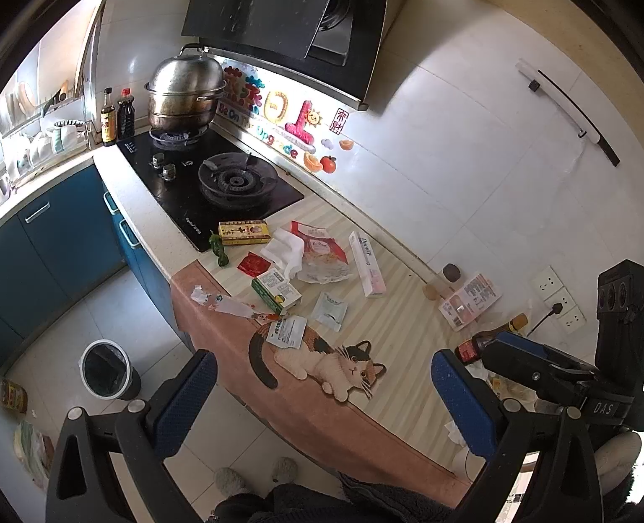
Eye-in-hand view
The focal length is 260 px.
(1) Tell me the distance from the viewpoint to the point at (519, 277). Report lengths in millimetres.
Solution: 590 mm or so.
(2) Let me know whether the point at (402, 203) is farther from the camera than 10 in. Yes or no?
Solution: yes
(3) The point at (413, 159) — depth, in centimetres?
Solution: Roughly 63.2 cm.
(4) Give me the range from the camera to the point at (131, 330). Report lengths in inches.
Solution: The depth is 38.9 in.
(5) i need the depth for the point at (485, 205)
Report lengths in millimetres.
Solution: About 571 mm.
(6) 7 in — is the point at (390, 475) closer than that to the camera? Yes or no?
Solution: no
